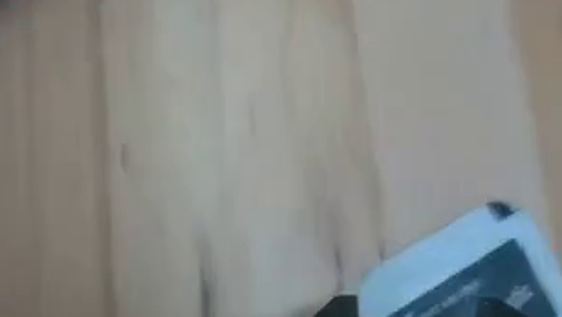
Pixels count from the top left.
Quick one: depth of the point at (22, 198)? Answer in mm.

109

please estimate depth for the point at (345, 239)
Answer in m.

0.119

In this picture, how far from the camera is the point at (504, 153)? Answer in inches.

5.3

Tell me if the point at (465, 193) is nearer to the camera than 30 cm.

Yes

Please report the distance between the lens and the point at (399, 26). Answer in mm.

140

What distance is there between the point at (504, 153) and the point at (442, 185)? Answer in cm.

1.9

